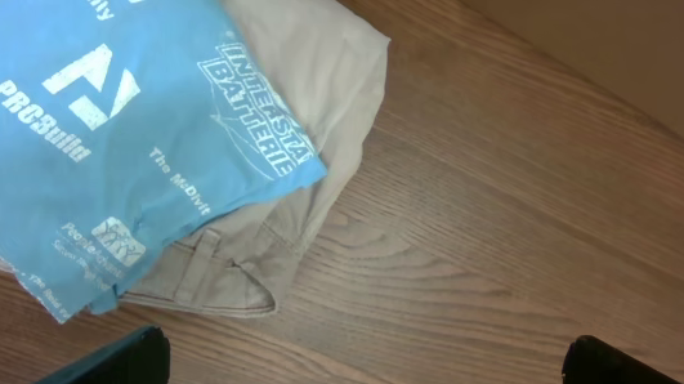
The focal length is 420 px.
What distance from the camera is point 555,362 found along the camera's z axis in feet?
1.37

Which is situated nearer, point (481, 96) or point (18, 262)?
point (18, 262)

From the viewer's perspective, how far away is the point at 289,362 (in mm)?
365

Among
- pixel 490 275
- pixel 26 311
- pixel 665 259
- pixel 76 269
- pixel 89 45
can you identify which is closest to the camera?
pixel 89 45

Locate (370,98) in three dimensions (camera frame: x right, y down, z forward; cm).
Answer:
(2.3, -7.3, 33.0)

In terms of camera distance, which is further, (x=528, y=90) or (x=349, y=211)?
(x=528, y=90)

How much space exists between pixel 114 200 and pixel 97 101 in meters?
0.06

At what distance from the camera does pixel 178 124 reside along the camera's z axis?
0.28 metres

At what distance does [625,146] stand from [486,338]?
275 millimetres

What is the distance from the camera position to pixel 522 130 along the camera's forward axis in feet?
1.42

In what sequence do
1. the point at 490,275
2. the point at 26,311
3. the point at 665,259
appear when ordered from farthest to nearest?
the point at 665,259 → the point at 490,275 → the point at 26,311

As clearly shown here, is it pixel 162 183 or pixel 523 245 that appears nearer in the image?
pixel 162 183

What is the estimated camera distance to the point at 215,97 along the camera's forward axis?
0.909 ft

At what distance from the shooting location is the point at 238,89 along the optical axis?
0.28 metres

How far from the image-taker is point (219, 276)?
30.7 cm

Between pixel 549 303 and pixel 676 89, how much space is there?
0.26 m

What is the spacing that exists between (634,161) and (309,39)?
0.40 m

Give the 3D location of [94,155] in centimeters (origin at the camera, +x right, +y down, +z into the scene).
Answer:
(-15.4, -2.3, 27.2)

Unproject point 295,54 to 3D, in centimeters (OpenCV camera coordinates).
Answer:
(-3.4, -10.2, 31.6)

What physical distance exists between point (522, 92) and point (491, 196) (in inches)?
4.71

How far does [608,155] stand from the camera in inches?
17.82

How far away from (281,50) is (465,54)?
0.21m

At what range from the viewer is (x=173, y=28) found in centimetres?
26.7
